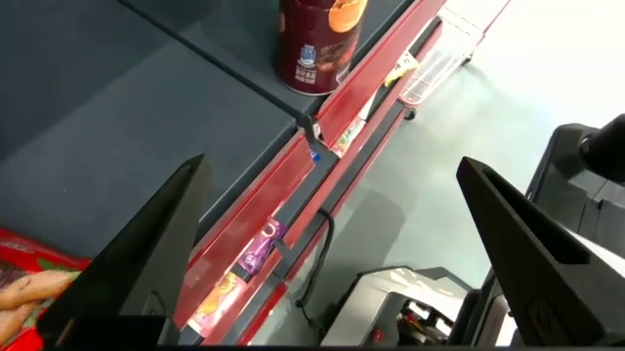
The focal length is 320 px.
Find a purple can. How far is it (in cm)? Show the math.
Location: (255, 256)
Endpoints: (245, 269), (279, 224)
Size in pixels = sqrt((279 - 245)^2 + (269 - 224)^2) = 56 px
Physical size: about 10.6 cm
Distance = focal length * physical size / size in pixels = 320 * 10.6 / 56 = 60.6 cm
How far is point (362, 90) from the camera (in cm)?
31.5
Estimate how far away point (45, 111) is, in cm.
24.3
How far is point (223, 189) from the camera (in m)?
0.232
